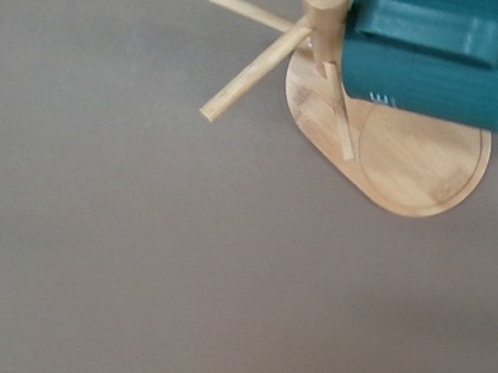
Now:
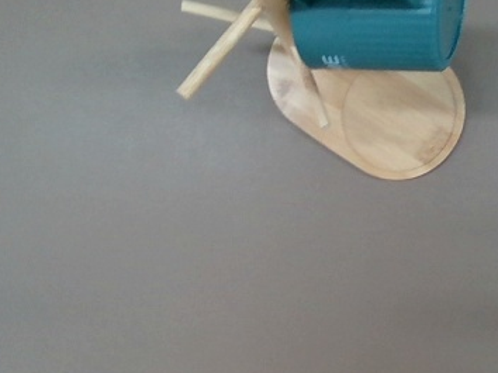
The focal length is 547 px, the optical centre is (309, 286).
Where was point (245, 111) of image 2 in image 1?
[255, 113]
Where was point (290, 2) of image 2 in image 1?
[347, 28]
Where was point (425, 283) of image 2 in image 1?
[416, 325]
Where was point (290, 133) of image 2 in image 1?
[300, 145]
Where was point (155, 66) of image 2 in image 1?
[162, 46]
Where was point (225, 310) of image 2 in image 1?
[200, 321]
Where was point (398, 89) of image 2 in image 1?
[425, 120]
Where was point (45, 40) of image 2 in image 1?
out of view
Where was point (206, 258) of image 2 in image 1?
[187, 263]
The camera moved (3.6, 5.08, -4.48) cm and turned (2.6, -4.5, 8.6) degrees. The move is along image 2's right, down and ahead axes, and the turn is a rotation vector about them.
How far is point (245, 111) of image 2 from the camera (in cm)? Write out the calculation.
In image 1: (255, 113)
Lens distortion: small
With the camera's turn undone = (255, 113) rotated by (-2.6, 4.5, -8.6) degrees = (275, 147)
Parallax in y = 147 - 111 = 36 px
Pixels from centre = 147 - 286 = -139 px
Depth = (focal length * move down - pixels from centre * move ahead) / parallax = (547 * 5.08 - (-139) * (-4.48)) / 36 = (2778.76 - 622.72) / 36 = 2156.04 / 36 = 59.9 cm
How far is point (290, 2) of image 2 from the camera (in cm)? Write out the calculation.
In image 1: (347, 28)
Lens distortion: small
With the camera's turn undone = (347, 28) rotated by (-2.6, 4.5, -8.6) degrees = (352, 50)
Parallax in x = 352 - 290 = 62 px
Pixels from centre = 352 - 309 = 43 px
Depth = (focal length * move right - pixels from centre * move ahead) / parallax = (547 * 3.6 - 43 * (-4.48)) / 62 = (1969.2 - (-192.64)) / 62 = 2161.84 / 62 = 34.9 cm
